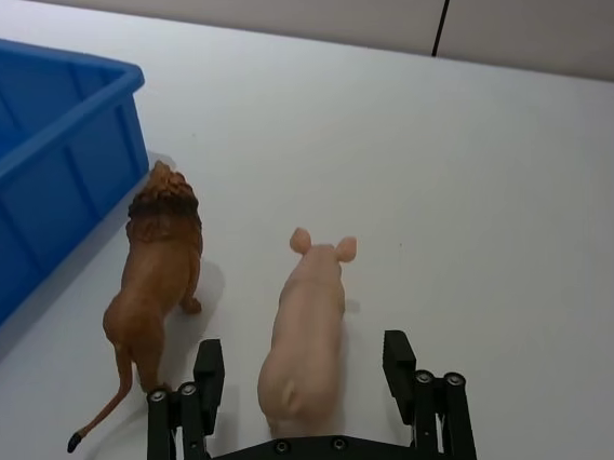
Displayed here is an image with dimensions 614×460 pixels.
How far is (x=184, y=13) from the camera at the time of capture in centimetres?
51.1

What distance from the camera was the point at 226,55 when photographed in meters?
0.45

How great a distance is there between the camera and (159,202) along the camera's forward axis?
0.19m

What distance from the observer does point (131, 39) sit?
1.537ft

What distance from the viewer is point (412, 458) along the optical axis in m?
0.11

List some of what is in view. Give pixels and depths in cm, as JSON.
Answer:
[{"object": "box", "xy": [44, 187], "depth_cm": 21.0}, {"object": "lion", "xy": [158, 273], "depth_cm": 17.5}, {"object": "pig", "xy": [310, 326], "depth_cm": 16.3}]

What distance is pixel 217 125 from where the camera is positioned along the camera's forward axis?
354mm

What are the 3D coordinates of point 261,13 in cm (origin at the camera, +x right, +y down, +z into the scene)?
(-5.3, -24.8, 48.8)

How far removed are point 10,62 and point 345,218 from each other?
0.25m

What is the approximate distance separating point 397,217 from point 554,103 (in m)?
0.22

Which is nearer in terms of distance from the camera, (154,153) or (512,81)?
(154,153)

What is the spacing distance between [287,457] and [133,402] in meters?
0.11

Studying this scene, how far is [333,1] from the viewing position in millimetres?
460

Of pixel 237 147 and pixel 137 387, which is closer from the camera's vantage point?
pixel 137 387

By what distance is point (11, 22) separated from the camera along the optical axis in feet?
1.61

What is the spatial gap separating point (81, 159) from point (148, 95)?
18.0 centimetres

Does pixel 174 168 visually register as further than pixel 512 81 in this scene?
No

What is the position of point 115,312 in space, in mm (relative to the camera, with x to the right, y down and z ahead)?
(-74, 32, 159)
